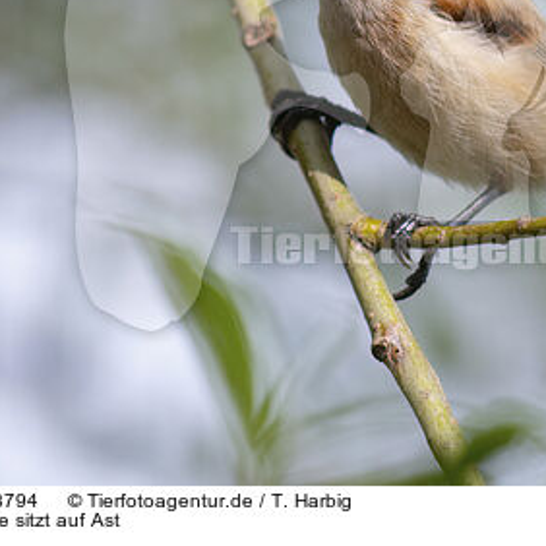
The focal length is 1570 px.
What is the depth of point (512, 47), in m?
0.254
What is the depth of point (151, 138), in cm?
26.5
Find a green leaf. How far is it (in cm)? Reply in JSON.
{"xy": [217, 332], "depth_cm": 23.3}
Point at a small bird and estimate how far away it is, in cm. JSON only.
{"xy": [461, 53], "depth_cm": 25.8}
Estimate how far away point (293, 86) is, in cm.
25.6
